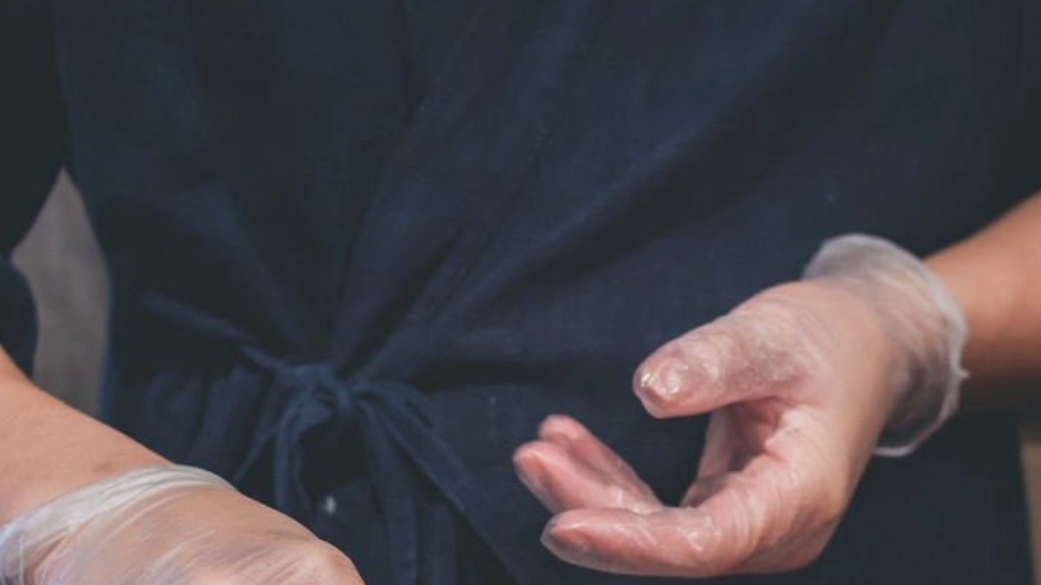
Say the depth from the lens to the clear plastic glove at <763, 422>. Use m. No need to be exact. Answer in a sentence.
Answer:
The depth is 0.78 m.
